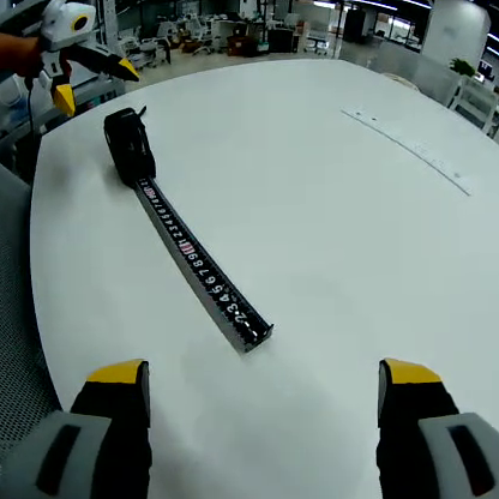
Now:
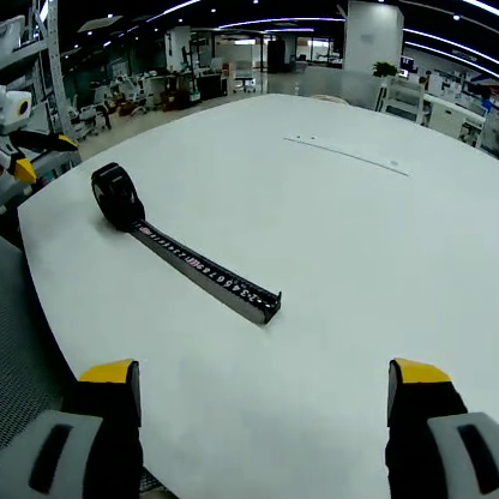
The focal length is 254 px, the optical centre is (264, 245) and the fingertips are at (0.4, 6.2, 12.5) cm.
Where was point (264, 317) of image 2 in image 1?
[247, 347]
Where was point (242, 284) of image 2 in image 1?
[233, 296]
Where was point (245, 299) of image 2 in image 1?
[230, 317]
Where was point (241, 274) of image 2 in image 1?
[234, 283]
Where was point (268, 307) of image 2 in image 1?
[255, 335]
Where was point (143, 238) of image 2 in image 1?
[144, 201]
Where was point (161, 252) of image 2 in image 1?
[157, 224]
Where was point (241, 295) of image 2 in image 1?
[228, 311]
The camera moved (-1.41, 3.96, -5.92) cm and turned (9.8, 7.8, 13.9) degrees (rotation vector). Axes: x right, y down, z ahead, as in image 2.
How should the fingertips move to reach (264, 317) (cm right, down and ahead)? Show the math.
In image 1: (247, 347)
Lens distortion: small
With the camera's turn undone = (247, 347) rotated by (-9.8, -7.8, -13.9) degrees = (242, 409)
Parallax in y = 409 - 317 = 92 px
Pixels from centre = 409 - 245 = 164 px
Depth = (focal length × move down - pixels from centre × move ahead) / parallax = (254 × 3.96 - 164 × (-5.92)) / 92 = (1005.84 - (-970.88)) / 92 = 1976.72 / 92 = 21.5 cm
Right of the camera ≈ 0.0 cm
Down from the camera ≈ 6.3 cm
From the fingertips = (right, down, depth) - fingertips = (0.0, 6.3, 21.5) - (0.4, 6.2, 12.5) = (-0.4, 0.1, 9.0) cm
Between the fingers? no
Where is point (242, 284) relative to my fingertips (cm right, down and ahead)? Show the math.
In image 1: (233, 296)
Lens distortion: small
With the camera's turn undone = (233, 296) rotated by (-9.8, -7.8, -13.9) degrees = (215, 356)
Parallax in y = 356 - 284 = 72 px
Pixels from centre = 356 - 245 = 111 px
Depth = (focal length × move down - pixels from centre × move ahead) / parallax = (254 × 3.96 - 111 × (-5.92)) / 72 = (1005.84 - (-657.12)) / 72 = 1662.96 / 72 = 23.1 cm
Right of the camera = (x - centre x) × depth / focal length = (242 - 264) × 23.1 / 254 = -2.0 cm
Down from the camera = (y - centre y) × depth / focal length = (284 - 245) × 23.1 / 254 = 3.5 cm
From the fingertips = (right, down, depth) - fingertips = (-2.0, 3.5, 23.1) - (0.4, 6.2, 12.5) = (-2.4, -2.7, 10.6) cm
Between the fingers? no
